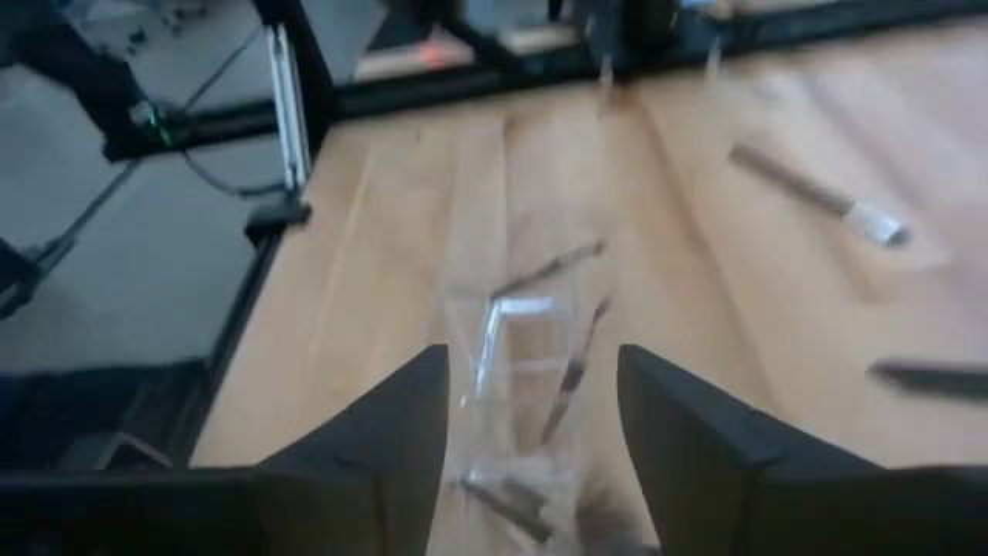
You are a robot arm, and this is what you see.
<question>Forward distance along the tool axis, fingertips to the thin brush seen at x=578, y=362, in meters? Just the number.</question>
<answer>0.165</answer>
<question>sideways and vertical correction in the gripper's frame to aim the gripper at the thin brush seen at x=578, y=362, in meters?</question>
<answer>right by 0.041, down by 0.093</answer>
